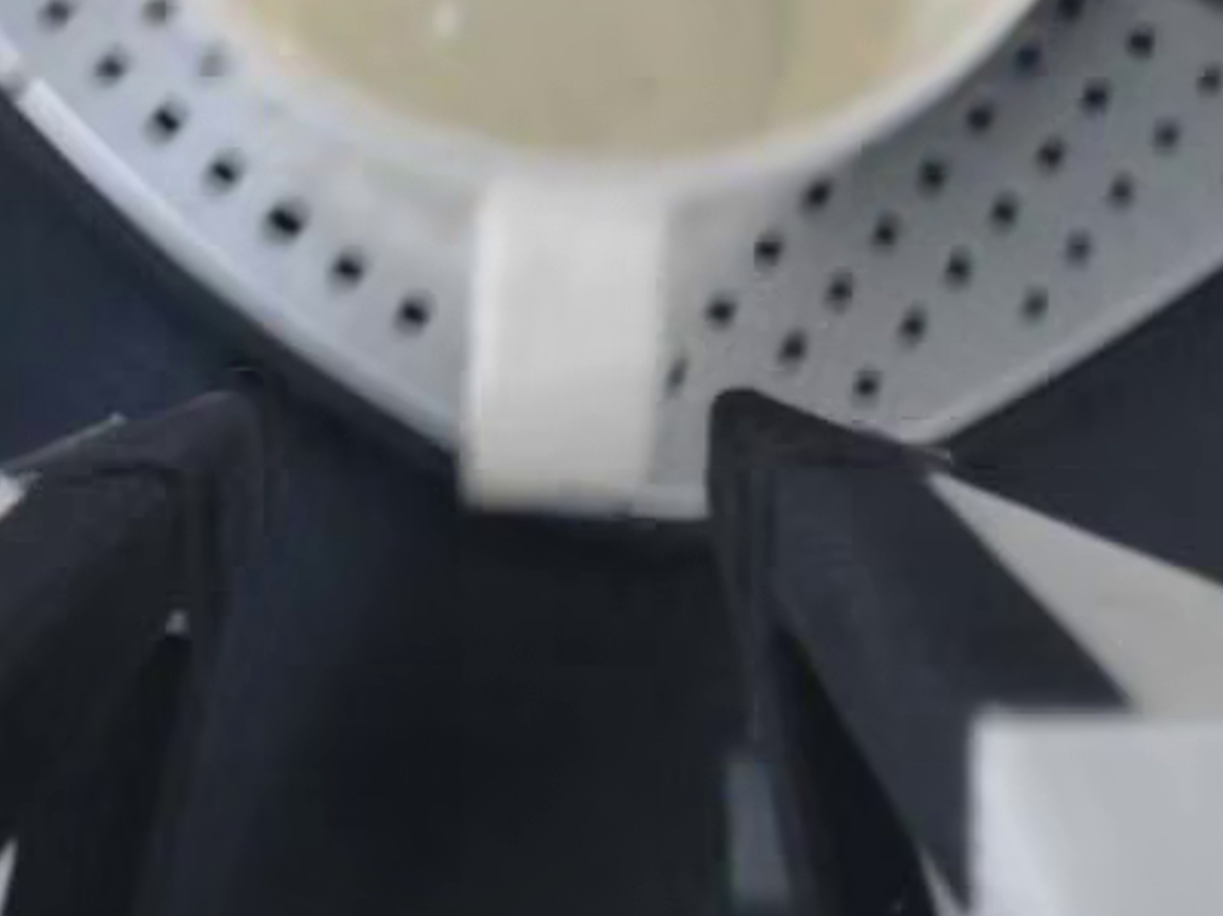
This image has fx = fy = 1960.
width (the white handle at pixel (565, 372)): 0.6 in
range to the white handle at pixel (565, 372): 5.7 in
